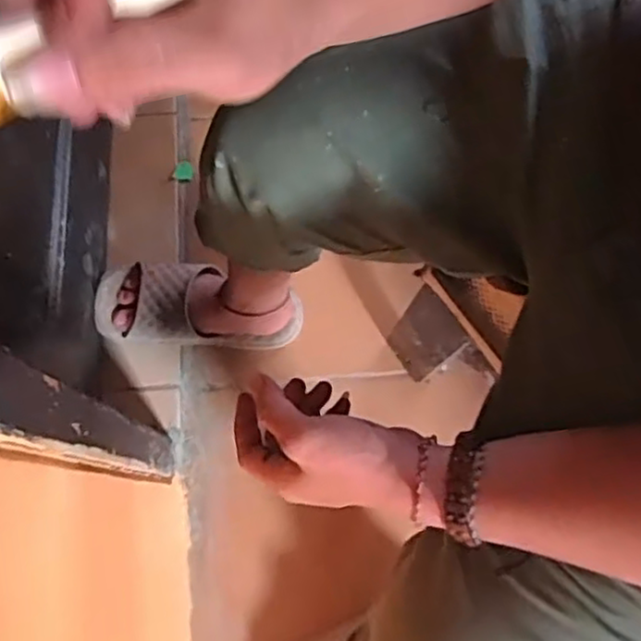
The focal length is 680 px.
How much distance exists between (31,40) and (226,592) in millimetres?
776

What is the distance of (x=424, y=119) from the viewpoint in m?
0.435

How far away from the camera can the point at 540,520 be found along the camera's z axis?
1.204 feet

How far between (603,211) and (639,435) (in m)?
0.127

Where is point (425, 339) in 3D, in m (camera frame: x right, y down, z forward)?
(0.113, 0.012, 0.769)

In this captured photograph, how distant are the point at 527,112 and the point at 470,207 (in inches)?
2.72

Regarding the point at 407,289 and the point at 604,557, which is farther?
the point at 407,289

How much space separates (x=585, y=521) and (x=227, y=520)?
57.9 centimetres

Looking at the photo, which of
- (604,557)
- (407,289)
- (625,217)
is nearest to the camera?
(604,557)

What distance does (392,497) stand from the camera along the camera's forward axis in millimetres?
401

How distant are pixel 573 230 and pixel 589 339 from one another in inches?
2.55

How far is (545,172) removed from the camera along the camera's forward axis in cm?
41.8

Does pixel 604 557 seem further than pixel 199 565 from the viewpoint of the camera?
No

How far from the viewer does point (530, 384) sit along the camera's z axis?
0.416 m

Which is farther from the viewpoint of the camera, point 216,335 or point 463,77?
point 216,335

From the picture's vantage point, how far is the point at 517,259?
441 millimetres

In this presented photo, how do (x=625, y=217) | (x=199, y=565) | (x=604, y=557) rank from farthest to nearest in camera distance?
(x=199, y=565) > (x=625, y=217) > (x=604, y=557)

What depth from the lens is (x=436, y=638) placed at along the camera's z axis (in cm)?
39.3

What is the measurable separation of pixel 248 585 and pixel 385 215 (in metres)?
0.541

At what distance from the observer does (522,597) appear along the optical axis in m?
0.386

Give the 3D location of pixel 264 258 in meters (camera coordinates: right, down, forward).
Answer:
(-0.054, -0.063, 0.625)

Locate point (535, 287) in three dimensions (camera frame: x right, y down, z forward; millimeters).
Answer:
(127, -25, 417)

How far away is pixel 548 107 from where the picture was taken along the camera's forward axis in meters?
0.413
